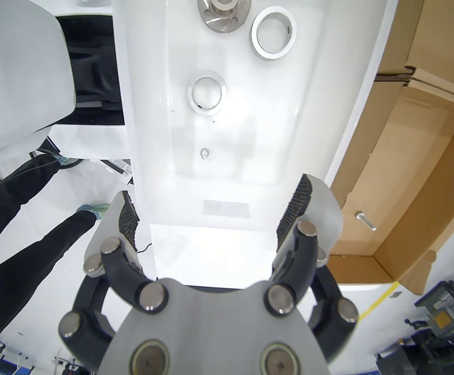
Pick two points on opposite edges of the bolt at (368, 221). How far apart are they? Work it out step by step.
Actual size ≈ 4.0 cm
Edge pixels: (356, 212), (376, 228)
Size in pixels = √((376 - 356)² + (228 - 212)²) = 26 px
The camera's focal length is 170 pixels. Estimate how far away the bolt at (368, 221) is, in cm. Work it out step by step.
Depth = focal length · actual size / size in pixels = 170 · 4.0 / 26 = 26.2 cm
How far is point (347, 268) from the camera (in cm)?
31.7
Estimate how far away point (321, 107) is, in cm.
21.4
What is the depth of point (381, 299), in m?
1.67
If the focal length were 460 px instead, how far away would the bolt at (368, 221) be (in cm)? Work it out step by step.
Depth = focal length · actual size / size in pixels = 460 · 4.0 / 26 = 70.8 cm
